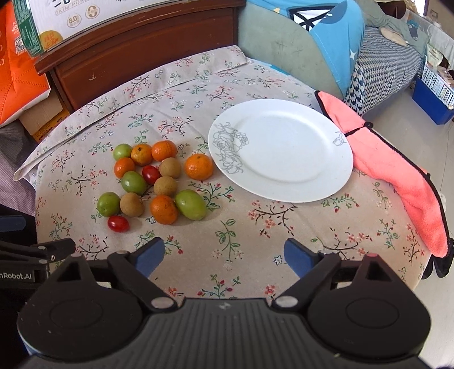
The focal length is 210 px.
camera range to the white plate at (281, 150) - 28 centimetres.
